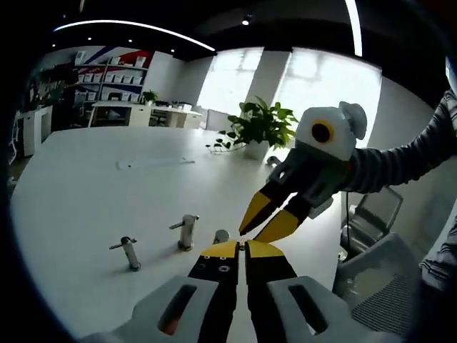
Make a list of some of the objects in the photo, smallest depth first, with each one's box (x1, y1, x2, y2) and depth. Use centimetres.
white plastic strip: [116, 157, 195, 170], 43.4 cm
green potted plant: [206, 96, 298, 160], 78.2 cm
gray mesh chair: [205, 109, 231, 131], 172.4 cm
white desk: [89, 101, 151, 127], 212.2 cm
green potted plant: [142, 89, 158, 106], 242.8 cm
white desk: [151, 106, 203, 129], 316.4 cm
gray mesh chair: [149, 110, 170, 126], 357.2 cm

